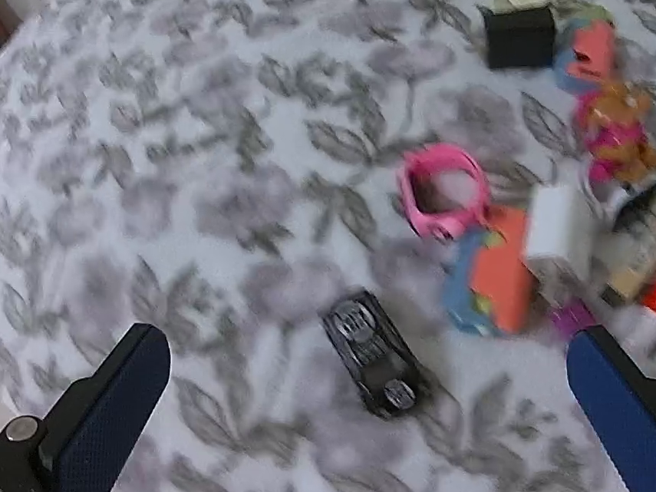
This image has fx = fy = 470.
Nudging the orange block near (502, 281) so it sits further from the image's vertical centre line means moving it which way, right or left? right
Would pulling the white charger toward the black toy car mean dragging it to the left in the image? yes
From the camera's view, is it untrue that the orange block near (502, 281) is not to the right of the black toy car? yes
